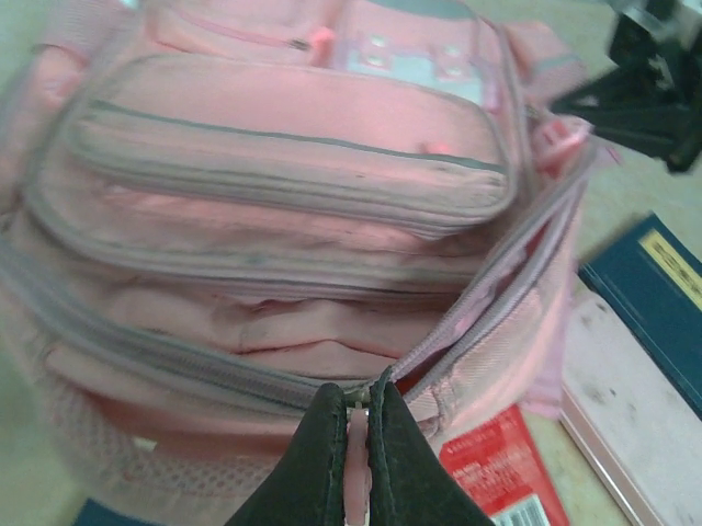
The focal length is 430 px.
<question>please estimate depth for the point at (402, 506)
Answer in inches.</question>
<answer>2.2</answer>
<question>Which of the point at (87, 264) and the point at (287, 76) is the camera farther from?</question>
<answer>point at (287, 76)</answer>
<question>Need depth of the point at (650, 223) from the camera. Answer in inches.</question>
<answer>16.6</answer>
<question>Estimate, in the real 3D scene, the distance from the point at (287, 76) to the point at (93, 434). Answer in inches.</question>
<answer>8.7</answer>
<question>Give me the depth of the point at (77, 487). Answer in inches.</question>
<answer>8.1</answer>
